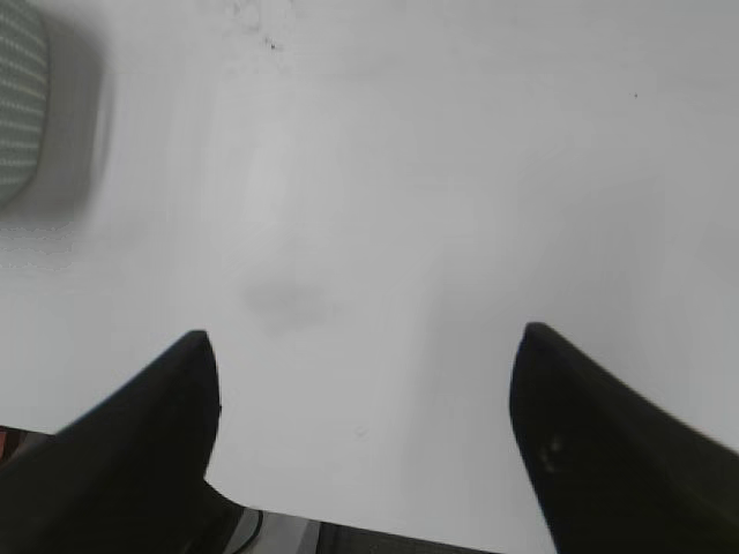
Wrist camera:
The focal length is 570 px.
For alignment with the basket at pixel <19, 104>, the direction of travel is left.
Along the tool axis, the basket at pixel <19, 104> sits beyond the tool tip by 24.3cm.
